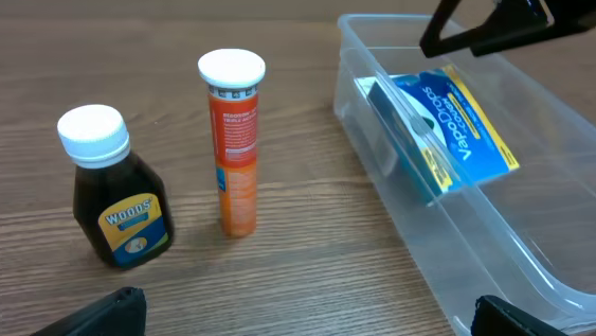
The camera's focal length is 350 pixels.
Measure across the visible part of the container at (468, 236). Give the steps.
Real size ≈ 15.9 cm
Edges: (392, 219), (583, 118)
Size in the image = √((583 − 392)² + (219 − 118)²) = 216 px
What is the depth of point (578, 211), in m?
0.265
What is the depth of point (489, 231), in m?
0.182
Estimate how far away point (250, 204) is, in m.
0.240
